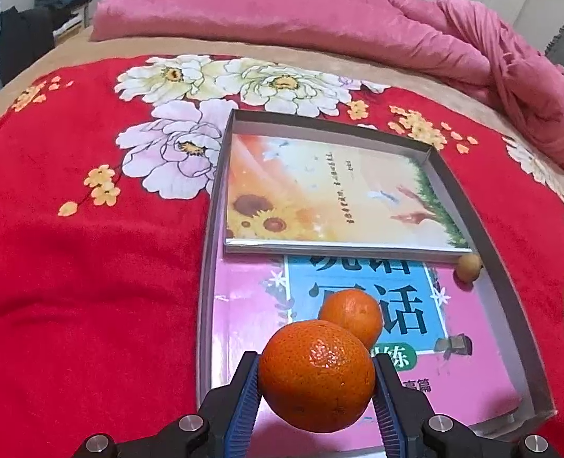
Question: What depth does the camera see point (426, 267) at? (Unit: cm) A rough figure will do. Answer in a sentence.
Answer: Along the camera's viewing axis, point (426, 267) is 24 centimeters out.

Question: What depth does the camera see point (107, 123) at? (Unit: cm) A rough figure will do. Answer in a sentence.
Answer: Along the camera's viewing axis, point (107, 123) is 29 centimeters out.

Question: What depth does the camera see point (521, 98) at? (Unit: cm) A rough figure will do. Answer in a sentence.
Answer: Along the camera's viewing axis, point (521, 98) is 52 centimeters out.

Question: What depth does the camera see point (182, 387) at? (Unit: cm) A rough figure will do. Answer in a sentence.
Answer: Along the camera's viewing axis, point (182, 387) is 16 centimeters out.

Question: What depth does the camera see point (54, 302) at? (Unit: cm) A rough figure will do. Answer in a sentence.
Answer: Along the camera's viewing axis, point (54, 302) is 18 centimeters out.

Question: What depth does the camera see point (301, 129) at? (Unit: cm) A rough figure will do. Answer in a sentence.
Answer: Along the camera's viewing axis, point (301, 129) is 32 centimeters out.

